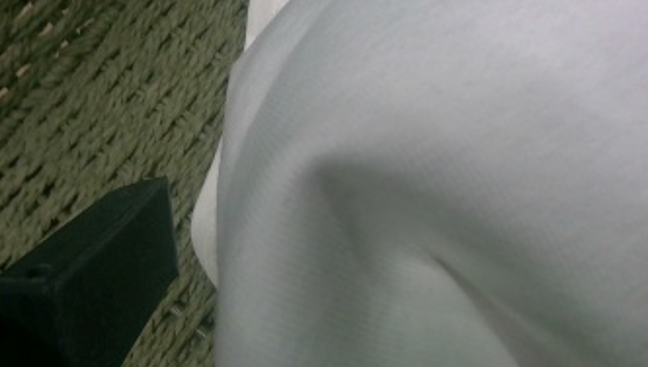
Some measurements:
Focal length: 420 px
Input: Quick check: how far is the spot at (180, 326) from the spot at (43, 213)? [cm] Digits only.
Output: 5.8
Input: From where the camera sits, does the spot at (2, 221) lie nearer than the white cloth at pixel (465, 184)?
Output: No
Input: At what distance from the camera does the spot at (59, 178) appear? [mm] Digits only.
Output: 139
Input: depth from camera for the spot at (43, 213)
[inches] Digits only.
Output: 5.3
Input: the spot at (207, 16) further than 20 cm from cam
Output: No
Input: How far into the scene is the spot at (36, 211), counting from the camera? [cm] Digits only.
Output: 13.6
